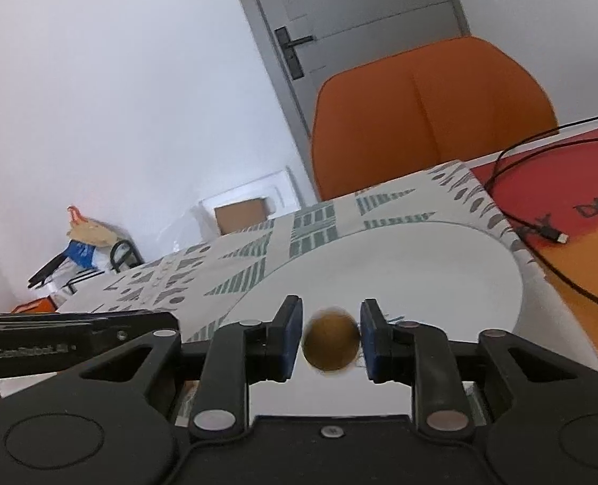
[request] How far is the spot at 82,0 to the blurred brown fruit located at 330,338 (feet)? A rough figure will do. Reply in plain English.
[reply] It comes to 7 feet.
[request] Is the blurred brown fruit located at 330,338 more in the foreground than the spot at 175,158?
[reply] yes
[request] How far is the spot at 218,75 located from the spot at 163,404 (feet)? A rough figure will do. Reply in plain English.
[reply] Somewhere around 6 feet.
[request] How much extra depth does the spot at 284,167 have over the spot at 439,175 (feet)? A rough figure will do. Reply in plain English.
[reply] 4 feet farther.
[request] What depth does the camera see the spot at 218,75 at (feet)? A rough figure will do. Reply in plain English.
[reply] Estimated at 5 feet.
